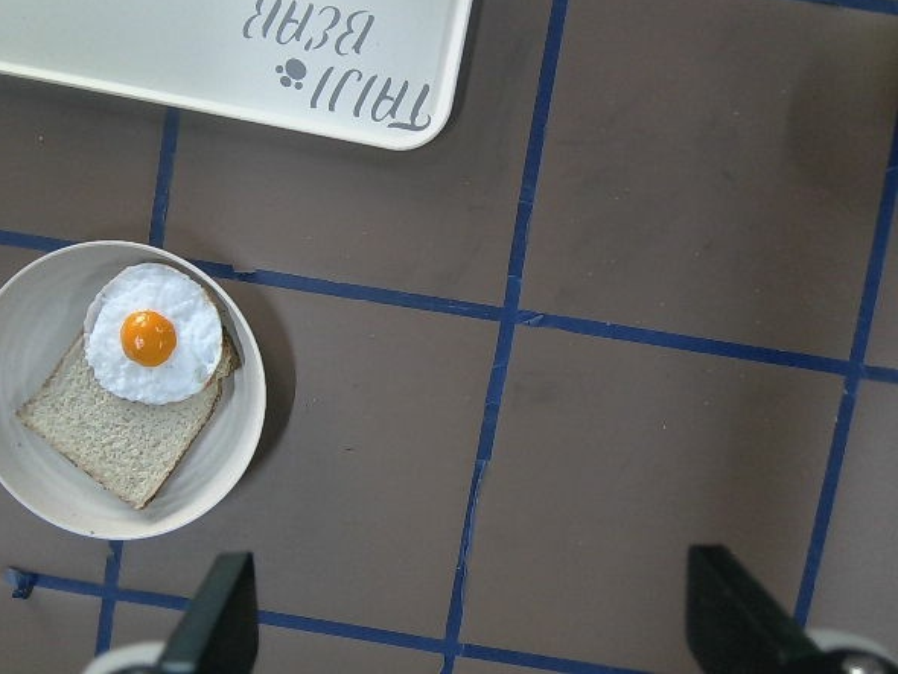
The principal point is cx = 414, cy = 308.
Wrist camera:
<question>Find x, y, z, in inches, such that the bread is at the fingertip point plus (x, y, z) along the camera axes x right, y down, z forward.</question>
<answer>(-8.0, 1.3, 12.4)</answer>
